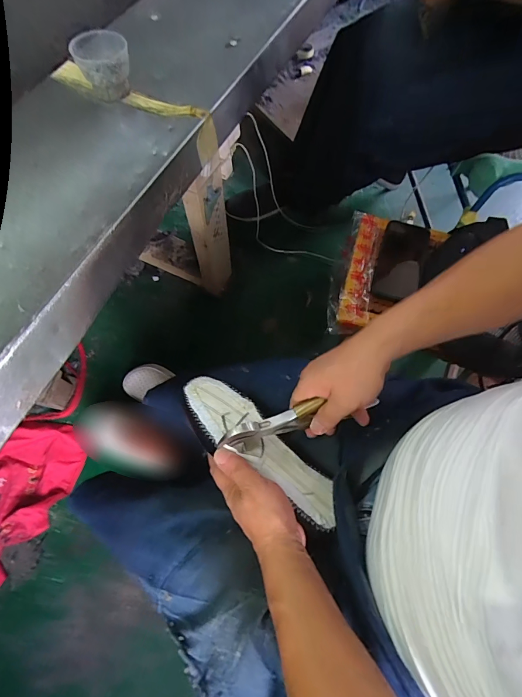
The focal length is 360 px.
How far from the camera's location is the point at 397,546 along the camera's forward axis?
29.0 centimetres

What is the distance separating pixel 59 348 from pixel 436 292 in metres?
0.373

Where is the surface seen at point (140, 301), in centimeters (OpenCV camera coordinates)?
(-36.6, -14.3, 108.3)

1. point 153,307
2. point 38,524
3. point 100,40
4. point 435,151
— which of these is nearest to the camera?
point 100,40

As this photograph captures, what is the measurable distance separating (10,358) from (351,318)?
0.475 meters

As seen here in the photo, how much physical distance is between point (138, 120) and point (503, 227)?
1.914 ft

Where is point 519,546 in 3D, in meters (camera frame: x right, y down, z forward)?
(0.150, 0.115, 0.208)

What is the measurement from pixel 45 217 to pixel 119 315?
71.3cm

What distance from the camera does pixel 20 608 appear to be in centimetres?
79.6

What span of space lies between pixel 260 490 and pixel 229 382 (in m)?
0.155

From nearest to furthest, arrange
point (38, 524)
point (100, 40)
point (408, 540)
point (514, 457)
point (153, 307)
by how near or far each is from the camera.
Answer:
point (514, 457)
point (408, 540)
point (100, 40)
point (38, 524)
point (153, 307)

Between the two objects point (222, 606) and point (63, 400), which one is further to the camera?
point (63, 400)

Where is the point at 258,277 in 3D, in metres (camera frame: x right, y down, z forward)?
(-0.008, -0.219, 1.099)

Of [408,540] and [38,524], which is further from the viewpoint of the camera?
[38,524]

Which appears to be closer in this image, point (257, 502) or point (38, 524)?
point (257, 502)

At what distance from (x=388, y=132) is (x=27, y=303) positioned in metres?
0.733

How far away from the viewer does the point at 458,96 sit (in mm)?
684

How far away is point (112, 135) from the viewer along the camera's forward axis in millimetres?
430

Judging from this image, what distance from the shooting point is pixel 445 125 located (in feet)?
2.344

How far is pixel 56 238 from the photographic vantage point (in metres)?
0.379

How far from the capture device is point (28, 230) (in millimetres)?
382

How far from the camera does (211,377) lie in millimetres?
484

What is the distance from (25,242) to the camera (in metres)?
0.376
